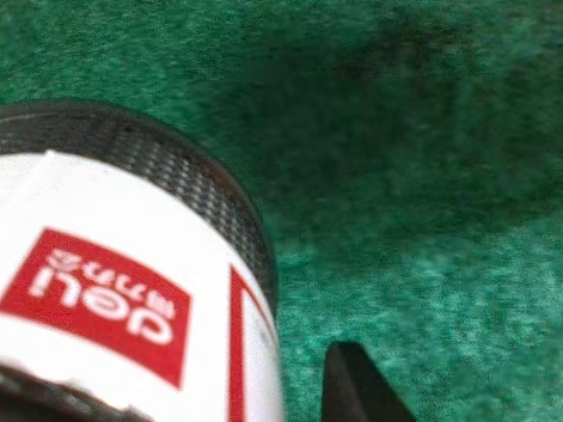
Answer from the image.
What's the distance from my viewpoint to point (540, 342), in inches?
12.4 in
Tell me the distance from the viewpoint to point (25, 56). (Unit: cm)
27.1 cm
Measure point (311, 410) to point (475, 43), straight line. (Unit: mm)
169 mm
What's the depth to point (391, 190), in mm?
290 mm
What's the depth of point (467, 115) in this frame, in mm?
281 mm
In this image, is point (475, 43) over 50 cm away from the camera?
no
